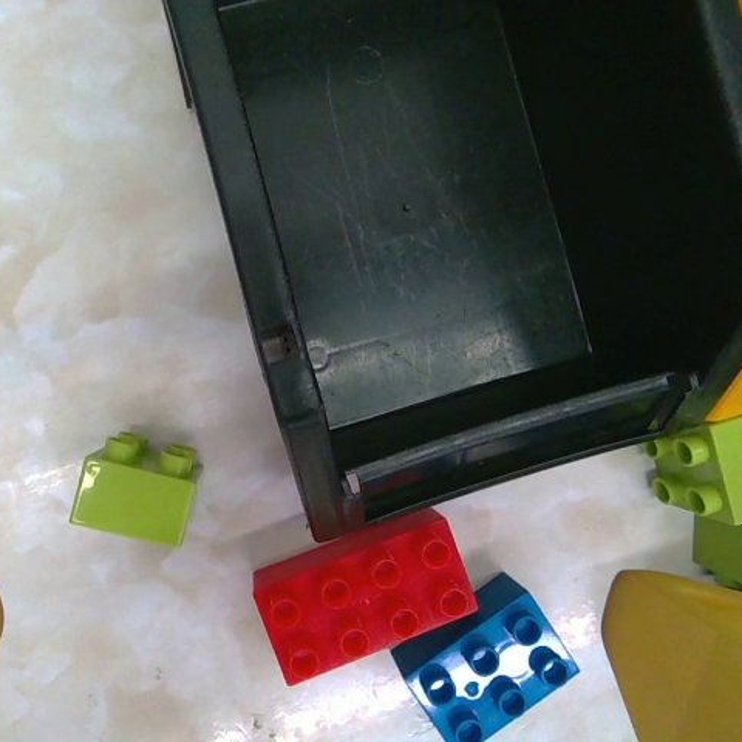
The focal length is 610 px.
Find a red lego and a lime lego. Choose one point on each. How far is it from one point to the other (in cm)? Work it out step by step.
Red lego: at (365, 591), depth: about 18.5 cm
Lime lego: at (135, 489), depth: about 16.8 cm
Difference across the image: about 7.4 cm
Depth difference = 18.5 - 16.8 = 1.7 cm
Straight-line distance = sqrt(difference across the image^2 + depth difference^2) = sqrt(7.4^2 + 1.7^2) = 7.6 cm
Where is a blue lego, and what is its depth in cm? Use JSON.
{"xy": [489, 654], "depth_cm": 18.7}
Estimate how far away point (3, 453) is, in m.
0.20
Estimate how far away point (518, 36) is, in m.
0.19
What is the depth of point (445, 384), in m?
0.20
